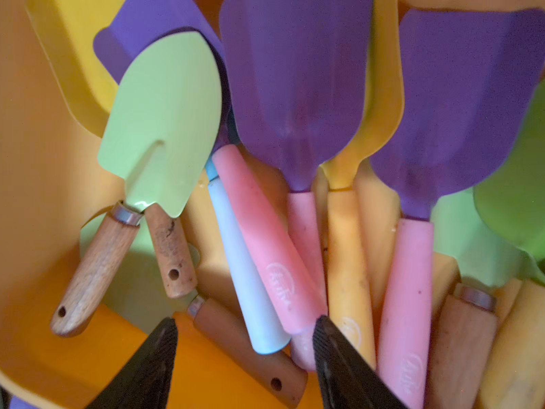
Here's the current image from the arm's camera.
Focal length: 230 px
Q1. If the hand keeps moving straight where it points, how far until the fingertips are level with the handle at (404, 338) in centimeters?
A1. The handle at (404, 338) is 2.0 cm ahead.

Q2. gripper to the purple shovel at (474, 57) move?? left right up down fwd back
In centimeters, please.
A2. Roughly 10.8 cm right, 9.6 cm up and 6.4 cm forward.

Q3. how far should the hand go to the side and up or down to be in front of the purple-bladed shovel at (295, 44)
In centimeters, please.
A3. Shift 2.4 cm right and 10.2 cm up.

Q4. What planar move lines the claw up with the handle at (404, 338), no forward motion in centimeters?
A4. Go 8.7 cm right and 3.3 cm down.

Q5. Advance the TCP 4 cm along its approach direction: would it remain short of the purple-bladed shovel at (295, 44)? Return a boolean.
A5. true

